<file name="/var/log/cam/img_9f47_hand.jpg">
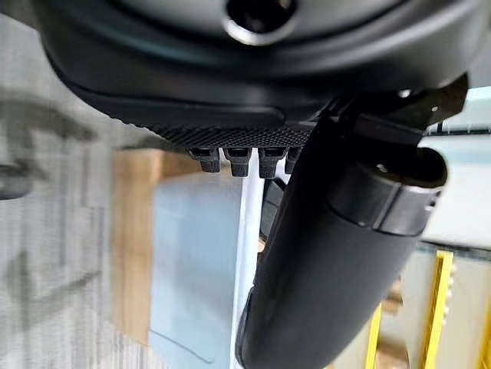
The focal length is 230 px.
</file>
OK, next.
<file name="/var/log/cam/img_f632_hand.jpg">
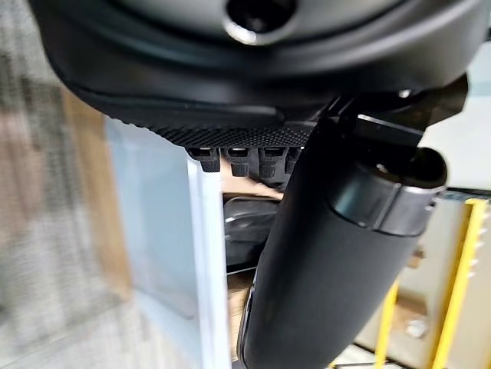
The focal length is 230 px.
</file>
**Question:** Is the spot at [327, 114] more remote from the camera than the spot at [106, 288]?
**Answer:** No

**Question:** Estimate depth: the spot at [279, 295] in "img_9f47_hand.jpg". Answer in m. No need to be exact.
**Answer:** Maybe 0.07 metres.

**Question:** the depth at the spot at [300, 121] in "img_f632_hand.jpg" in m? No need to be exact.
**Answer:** Somewhere near 0.07 metres.

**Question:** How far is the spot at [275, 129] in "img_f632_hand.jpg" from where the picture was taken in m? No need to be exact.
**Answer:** I'd say 0.08 metres.

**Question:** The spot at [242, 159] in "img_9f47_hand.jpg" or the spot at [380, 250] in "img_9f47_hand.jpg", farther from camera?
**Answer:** Probably the spot at [242, 159] in "img_9f47_hand.jpg".

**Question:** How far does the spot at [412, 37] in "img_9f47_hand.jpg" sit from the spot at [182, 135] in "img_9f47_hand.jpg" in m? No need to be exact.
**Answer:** Estimated: 0.07 metres.

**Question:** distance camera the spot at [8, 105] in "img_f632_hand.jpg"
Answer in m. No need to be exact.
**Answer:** 0.45 metres.

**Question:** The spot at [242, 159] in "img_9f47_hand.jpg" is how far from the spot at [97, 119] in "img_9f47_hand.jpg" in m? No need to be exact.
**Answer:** 0.62 metres

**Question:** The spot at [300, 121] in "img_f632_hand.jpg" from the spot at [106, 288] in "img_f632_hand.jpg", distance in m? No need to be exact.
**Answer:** About 0.80 metres.

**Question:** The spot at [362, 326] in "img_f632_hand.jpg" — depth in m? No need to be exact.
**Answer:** 0.07 metres, roughly.

